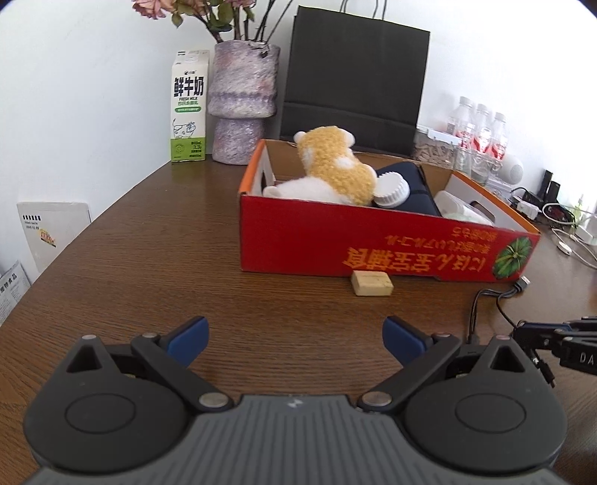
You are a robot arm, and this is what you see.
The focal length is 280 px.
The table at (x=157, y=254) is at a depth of 9.7 inches.
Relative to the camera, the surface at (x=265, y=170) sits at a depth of 13.9 inches.
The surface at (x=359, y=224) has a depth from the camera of 8.3 inches.
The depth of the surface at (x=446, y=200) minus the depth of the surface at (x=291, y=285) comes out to 3.2 inches.
